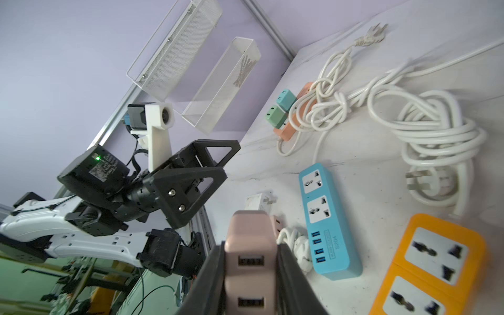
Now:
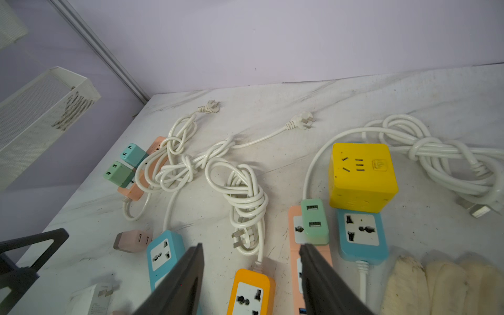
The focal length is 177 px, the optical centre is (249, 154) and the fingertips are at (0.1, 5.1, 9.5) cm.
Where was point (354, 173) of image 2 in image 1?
out of view
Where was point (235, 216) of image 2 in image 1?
[410, 155]
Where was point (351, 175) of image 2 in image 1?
out of view
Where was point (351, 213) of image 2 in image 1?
out of view
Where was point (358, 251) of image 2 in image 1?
out of view
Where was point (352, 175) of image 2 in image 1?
out of view
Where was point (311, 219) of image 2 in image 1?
out of view
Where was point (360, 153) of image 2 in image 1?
out of view
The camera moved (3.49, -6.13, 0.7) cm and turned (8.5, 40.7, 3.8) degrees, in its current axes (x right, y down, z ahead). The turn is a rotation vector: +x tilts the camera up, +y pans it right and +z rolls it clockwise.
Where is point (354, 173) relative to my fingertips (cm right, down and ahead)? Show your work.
Same point in image 1: out of view, so can't triangulate
Depth ≈ 19.7 cm
Right of the camera ≈ 11.8 cm
Down from the camera ≈ 2.0 cm
Offset = (right, down, depth) - fingertips = (11.8, 2.0, 19.7) - (0.1, 5.1, 9.5) = (11.7, -3.1, 10.2) cm
Between the fingers? no
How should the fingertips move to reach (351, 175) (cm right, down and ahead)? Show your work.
Same point in image 1: out of view, so can't triangulate
Depth ≈ 19.7 cm
Right of the camera ≈ 11.5 cm
Down from the camera ≈ 2.2 cm
Offset = (right, down, depth) - fingertips = (11.5, 2.2, 19.7) - (0.1, 5.1, 9.5) = (11.4, -2.9, 10.2) cm
Between the fingers? no
